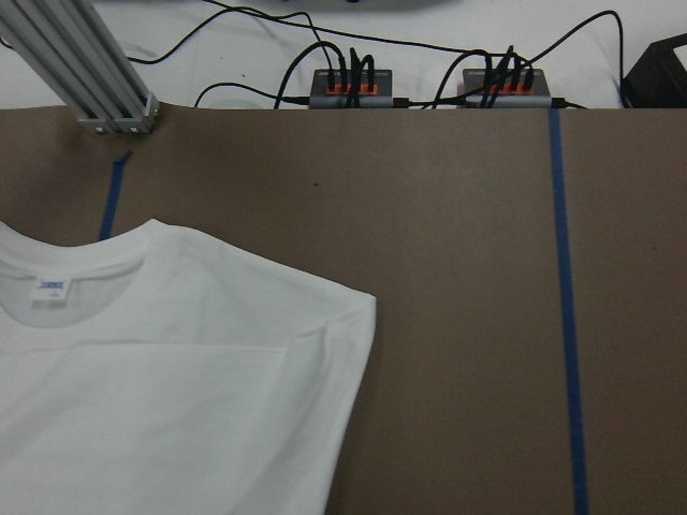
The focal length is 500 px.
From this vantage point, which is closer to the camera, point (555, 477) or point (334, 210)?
point (555, 477)

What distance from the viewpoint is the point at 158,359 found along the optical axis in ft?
1.332

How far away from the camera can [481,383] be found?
1.278 feet

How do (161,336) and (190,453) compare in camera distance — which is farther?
(161,336)

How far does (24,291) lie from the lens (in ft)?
1.413

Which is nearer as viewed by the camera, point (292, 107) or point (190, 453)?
point (190, 453)

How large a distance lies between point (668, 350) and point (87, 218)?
504 millimetres

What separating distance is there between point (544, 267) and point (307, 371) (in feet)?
0.705

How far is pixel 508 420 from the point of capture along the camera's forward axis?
1.247 feet

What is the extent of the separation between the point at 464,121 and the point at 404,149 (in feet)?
0.207

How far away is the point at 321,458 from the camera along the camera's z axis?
37.6 centimetres

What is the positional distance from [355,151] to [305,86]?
0.623ft

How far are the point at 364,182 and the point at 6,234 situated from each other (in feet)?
1.072

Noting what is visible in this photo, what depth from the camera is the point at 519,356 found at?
39.4 centimetres

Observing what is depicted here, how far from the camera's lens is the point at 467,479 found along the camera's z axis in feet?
1.209

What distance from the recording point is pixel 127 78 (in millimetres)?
421

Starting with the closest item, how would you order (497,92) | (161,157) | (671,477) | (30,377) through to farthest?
(671,477) < (30,377) < (161,157) < (497,92)

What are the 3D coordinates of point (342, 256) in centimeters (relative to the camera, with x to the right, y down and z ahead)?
(-0.2, 0.1, 42.8)

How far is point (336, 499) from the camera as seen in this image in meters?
0.369

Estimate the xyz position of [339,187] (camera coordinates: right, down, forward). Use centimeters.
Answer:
(-0.5, -6.2, 44.8)

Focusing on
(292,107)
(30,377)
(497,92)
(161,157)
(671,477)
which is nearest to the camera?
(671,477)

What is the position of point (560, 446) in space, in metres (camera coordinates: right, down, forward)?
(0.162, 0.144, 0.372)

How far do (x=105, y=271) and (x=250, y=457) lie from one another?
0.663 feet
